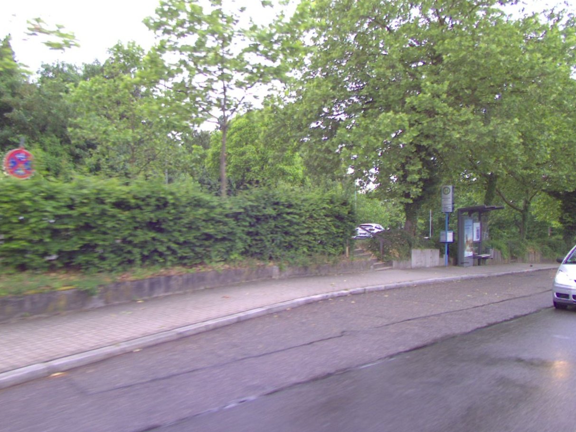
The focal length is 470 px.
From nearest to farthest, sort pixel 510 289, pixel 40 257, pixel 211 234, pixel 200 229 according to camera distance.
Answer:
pixel 40 257, pixel 200 229, pixel 211 234, pixel 510 289

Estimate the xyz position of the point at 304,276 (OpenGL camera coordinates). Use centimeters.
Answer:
(43, -164, -1342)

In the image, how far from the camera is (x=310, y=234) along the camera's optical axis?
14907mm

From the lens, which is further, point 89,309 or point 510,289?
point 510,289

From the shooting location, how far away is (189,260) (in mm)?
10500

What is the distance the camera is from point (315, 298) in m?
10.3

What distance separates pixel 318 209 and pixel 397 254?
17.5ft

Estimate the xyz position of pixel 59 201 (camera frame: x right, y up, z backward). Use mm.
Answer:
(-3922, 236, -7649)

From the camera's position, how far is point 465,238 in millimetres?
23516

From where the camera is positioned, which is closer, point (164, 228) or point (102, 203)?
point (102, 203)

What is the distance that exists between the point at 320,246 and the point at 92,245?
8287 millimetres

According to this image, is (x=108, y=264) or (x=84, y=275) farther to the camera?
(x=108, y=264)

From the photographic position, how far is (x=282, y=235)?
13.4m

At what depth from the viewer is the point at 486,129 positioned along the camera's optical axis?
1699 cm

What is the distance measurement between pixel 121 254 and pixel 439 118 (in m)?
12.8

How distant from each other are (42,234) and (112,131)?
43.1ft

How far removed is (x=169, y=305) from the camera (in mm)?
8169

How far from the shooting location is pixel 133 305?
7.96 m

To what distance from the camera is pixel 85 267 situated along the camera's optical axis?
328 inches

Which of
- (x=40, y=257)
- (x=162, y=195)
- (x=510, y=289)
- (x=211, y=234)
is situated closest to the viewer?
(x=40, y=257)

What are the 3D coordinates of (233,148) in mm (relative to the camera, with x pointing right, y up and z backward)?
(-4202, 4944, -35925)

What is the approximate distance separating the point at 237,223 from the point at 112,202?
3883 millimetres

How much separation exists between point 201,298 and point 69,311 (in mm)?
2652
